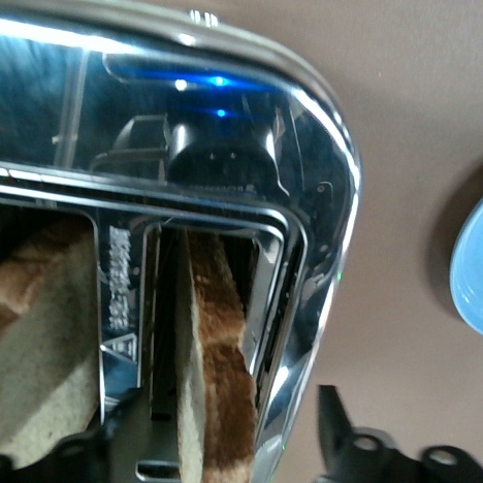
Query: If the toaster at (150, 123) slid sideways at a constant speed, which way, left or right, would get it out of the photo later?
Result: right
Query: If someone viewed this photo upside down, would the bread slice at (215, 381) look lower than the toaster at (150, 123) to them?
Result: no
